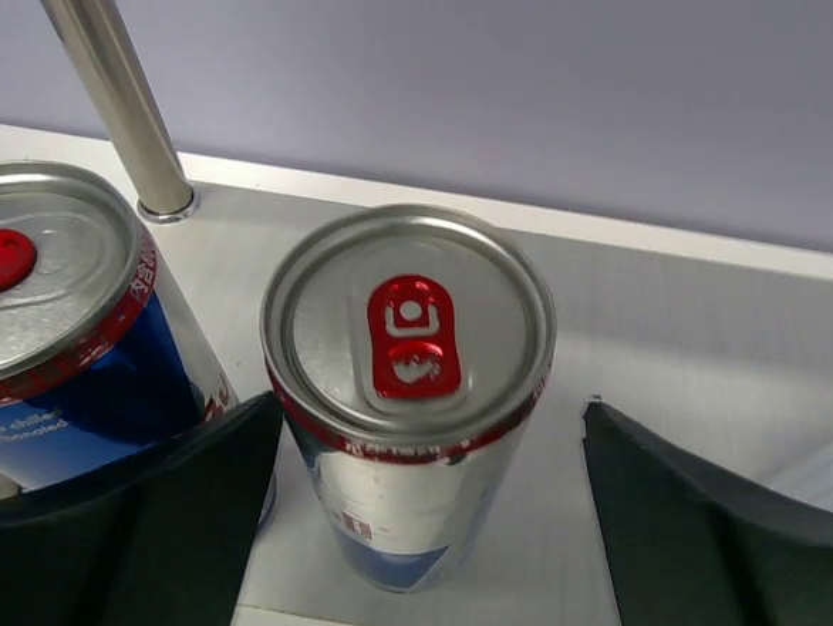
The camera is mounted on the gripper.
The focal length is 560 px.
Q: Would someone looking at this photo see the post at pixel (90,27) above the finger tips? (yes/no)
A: Yes.
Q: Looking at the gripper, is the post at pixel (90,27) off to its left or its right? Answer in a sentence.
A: The lateral correction needed for the post is to the left.
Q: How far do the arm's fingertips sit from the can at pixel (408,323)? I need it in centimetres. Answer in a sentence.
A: The separation between the fingertips and the can at pixel (408,323) measures 5.6 cm.
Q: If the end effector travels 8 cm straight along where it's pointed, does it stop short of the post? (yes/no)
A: yes
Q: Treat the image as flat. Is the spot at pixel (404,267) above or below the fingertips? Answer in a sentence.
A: In the image, the spot at pixel (404,267) is above the fingertips.
